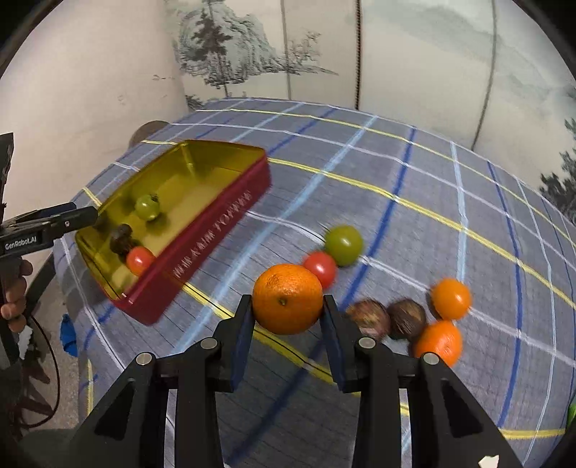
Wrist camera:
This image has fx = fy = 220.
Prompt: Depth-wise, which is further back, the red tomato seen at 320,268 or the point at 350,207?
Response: The farther one is the point at 350,207.

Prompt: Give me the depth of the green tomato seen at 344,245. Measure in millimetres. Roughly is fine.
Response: Estimated at 179 millimeters.

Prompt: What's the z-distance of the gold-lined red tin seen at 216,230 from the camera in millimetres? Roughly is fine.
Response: It's roughly 214 millimeters from the lens.

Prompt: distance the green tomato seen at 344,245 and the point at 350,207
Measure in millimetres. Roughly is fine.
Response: Around 85 millimeters.

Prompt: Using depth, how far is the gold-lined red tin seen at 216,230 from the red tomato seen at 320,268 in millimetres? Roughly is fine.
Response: 111 millimeters or so.

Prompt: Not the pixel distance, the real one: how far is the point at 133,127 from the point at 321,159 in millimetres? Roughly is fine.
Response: They're about 1687 millimeters apart.

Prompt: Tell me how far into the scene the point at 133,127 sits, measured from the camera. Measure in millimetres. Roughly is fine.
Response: I'd say 1208 millimeters.

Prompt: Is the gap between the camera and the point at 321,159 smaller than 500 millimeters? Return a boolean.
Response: true

